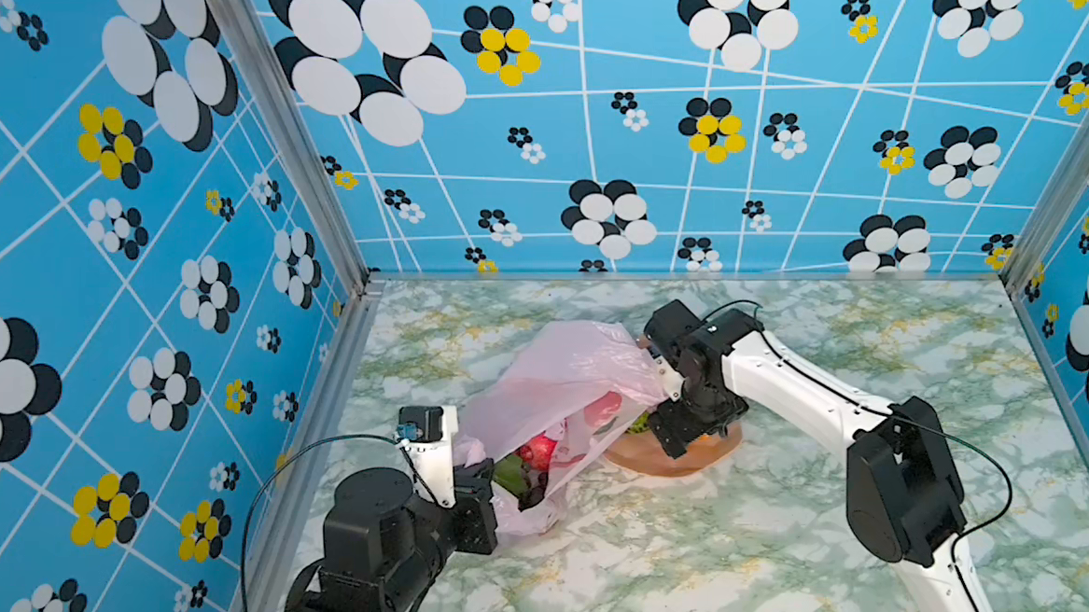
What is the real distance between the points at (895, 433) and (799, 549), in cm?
34.4
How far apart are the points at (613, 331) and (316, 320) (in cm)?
57.3
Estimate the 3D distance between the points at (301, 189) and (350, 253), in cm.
15.2
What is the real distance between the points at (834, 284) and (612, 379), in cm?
52.0
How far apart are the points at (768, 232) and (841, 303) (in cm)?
17.7
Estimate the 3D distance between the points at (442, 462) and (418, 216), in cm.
67.4
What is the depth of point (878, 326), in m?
1.160
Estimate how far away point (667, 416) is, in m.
0.890
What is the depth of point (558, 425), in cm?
82.4
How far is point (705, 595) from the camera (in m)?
0.880
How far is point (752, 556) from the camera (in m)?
0.907
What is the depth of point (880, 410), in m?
0.615
